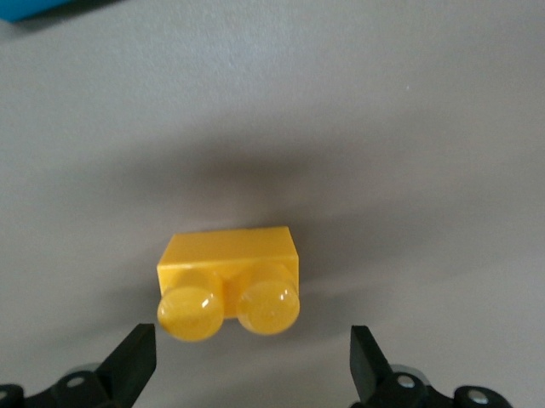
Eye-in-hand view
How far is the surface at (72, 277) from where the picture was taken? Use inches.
6.9

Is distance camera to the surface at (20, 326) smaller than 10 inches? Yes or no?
Yes.

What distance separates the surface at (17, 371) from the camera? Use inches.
7.5

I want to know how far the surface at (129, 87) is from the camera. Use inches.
5.9

